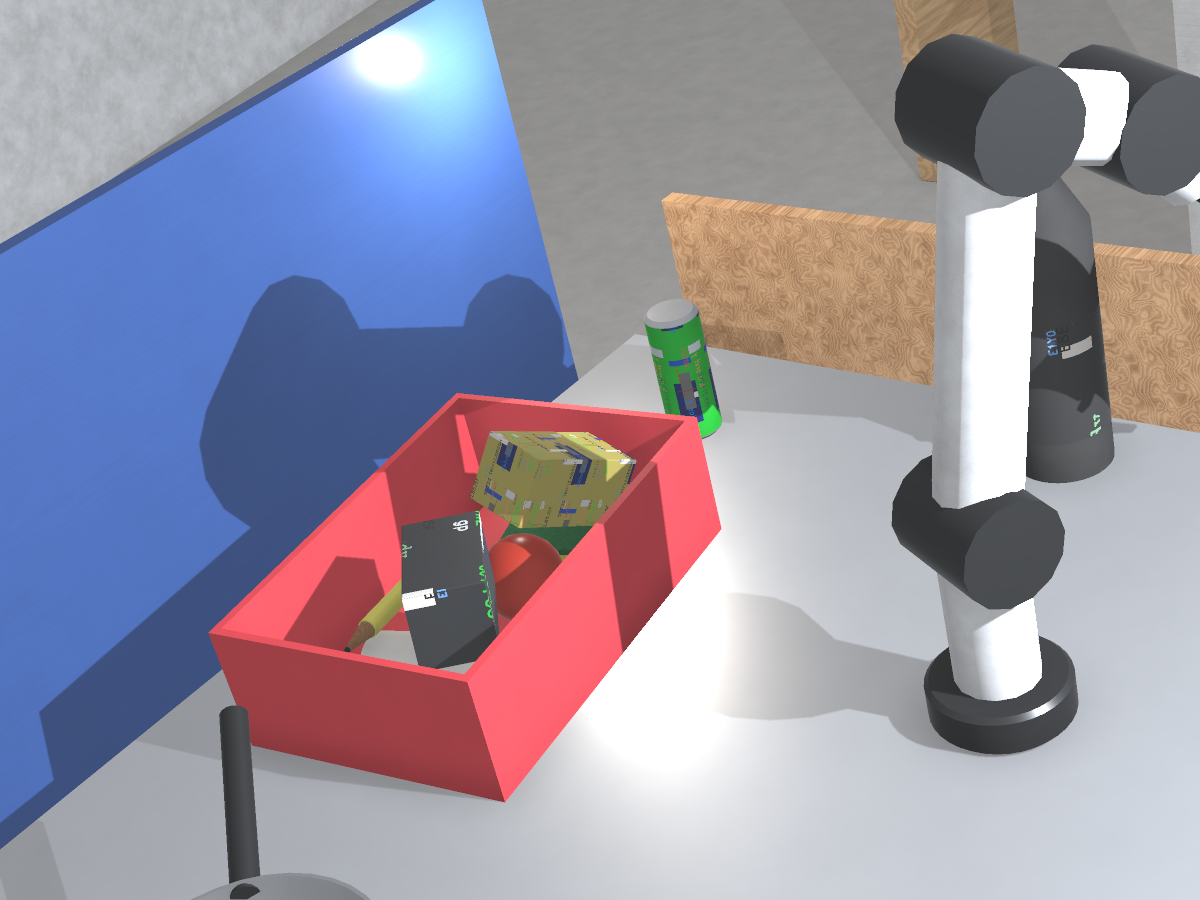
Tell me whether the can at <683, 363> is closer to the camera than the surface at <959, 562>. Reply YES or NO.
NO
In terms of depth, which comes first from the camera: the box at <550, 478> or the surface at <609, 397>?
The box at <550, 478>
Which sits closer to the camera, the surface at <334, 232> or the surface at <666, 670>, in this frame?
The surface at <666, 670>
So how far away from us is the surface at <418, 482> in this picture? A rough figure will do. Spell it out.
One hundred eighty-eight centimetres
